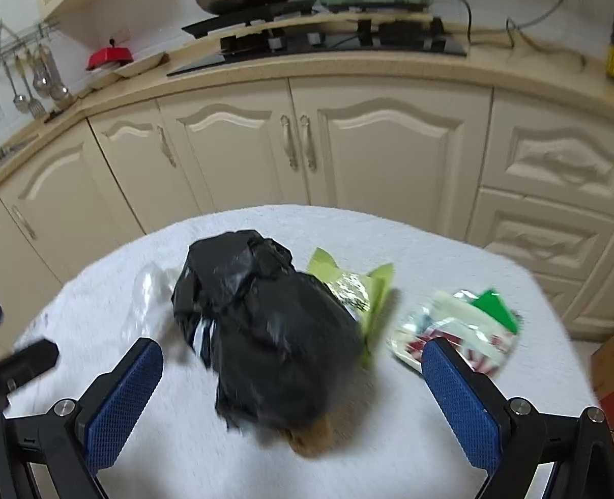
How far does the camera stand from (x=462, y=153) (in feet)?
1.67

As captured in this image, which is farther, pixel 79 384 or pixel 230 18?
pixel 230 18

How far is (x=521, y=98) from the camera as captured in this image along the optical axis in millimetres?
388

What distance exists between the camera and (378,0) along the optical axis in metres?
0.43

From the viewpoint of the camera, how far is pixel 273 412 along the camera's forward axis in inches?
4.26

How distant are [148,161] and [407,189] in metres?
0.72

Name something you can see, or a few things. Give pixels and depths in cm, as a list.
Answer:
- green wrapper (359,292): 18.2 cm
- brown scrap (311,440): 13.3 cm
- black bag (266,328): 11.4 cm

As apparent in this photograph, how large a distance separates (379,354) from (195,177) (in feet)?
2.54

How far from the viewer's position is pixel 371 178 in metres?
0.63

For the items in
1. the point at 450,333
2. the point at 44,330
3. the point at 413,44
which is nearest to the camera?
the point at 450,333

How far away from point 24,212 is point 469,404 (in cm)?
108.1

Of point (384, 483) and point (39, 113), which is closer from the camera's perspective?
point (384, 483)

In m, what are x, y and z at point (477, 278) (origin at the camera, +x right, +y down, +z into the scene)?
(0.118, 0.020, 0.193)

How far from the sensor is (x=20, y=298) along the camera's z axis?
27.25 inches

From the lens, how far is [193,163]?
2.548 feet

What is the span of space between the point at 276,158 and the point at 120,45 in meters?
1.20

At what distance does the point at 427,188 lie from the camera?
0.59 meters

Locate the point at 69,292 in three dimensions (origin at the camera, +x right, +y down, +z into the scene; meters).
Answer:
(-0.241, 0.044, 0.252)
